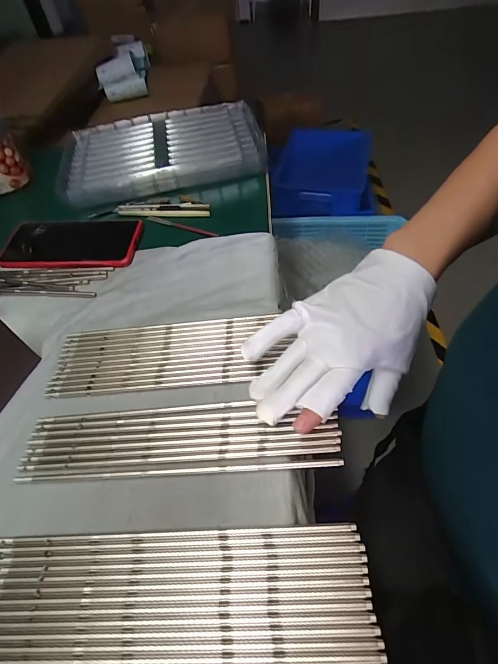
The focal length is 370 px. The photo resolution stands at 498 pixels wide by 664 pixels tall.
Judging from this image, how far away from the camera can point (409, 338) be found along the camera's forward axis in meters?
0.282

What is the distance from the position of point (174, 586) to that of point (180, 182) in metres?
0.446

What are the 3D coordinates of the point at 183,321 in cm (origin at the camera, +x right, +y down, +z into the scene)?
(-6.6, -1.0, 36.5)

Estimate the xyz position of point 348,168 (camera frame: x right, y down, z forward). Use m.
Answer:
(0.433, -0.713, 1.605)

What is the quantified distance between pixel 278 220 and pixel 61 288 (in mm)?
564

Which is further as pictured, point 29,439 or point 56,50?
point 56,50

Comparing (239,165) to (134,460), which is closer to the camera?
(134,460)

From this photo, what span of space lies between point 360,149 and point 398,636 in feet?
5.312

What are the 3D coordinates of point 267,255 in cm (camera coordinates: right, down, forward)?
(2.1, -8.6, 41.4)

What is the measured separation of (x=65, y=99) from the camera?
106.9 centimetres

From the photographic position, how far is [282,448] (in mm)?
284

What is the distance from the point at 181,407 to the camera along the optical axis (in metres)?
0.313

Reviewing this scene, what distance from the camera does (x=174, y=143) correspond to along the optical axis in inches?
20.49

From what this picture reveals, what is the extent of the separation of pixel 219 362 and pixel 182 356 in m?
0.037

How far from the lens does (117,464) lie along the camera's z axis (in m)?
0.290

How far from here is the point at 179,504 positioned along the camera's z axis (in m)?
0.271

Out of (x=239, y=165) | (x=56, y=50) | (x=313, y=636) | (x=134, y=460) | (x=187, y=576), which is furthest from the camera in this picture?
(x=56, y=50)

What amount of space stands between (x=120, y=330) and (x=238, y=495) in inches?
7.66

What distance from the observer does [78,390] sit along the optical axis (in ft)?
1.087

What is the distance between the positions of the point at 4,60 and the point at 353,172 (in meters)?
1.295

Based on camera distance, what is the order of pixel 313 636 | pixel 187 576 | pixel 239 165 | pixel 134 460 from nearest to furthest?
pixel 313 636, pixel 187 576, pixel 134 460, pixel 239 165

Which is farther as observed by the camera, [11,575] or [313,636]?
[11,575]

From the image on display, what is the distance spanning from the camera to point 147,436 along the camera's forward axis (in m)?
0.301
